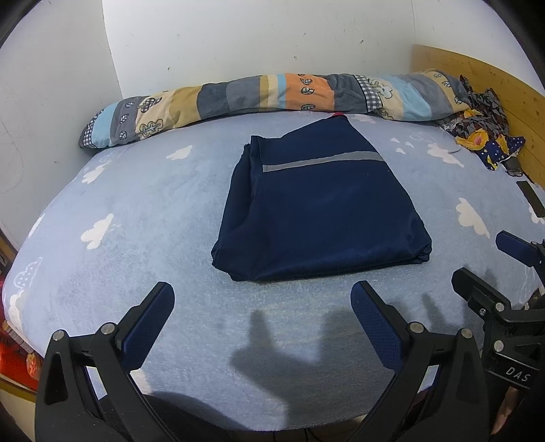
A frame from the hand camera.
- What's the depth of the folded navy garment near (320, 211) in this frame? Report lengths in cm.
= 23.5
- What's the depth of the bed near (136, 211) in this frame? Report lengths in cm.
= 33.6
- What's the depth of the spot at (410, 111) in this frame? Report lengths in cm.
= 53.0
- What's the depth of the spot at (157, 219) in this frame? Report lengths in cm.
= 31.2
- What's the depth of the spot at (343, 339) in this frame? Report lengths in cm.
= 16.3
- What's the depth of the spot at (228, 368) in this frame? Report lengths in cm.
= 15.5
